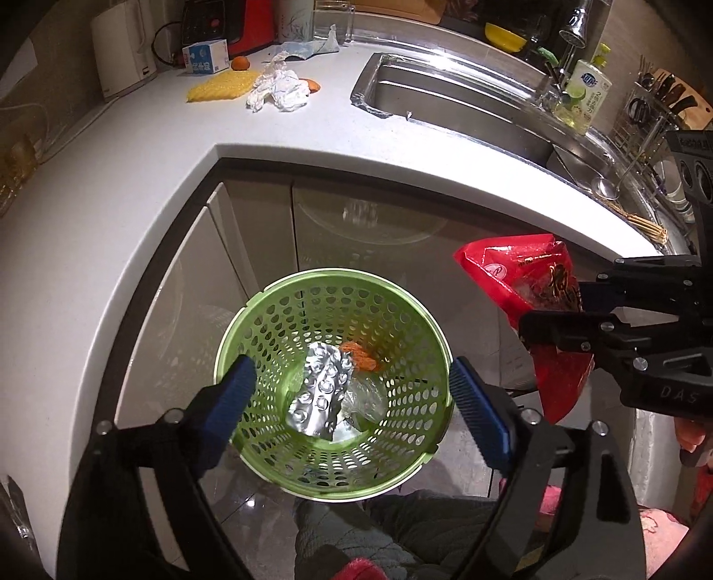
From the viewpoint of this photo, pixel x=313, y=238 is 333mm away.
The distance separating pixel x=360, y=320 and pixel x=454, y=274 is roughly 155mm.
Along the camera's viewing axis, pixel x=360, y=320 is 412mm out.
Pixel x=366, y=253 has a depth from the camera of 344mm.
The real-world distance between pixel x=313, y=238 and pixel x=275, y=453 is approximately 273mm.
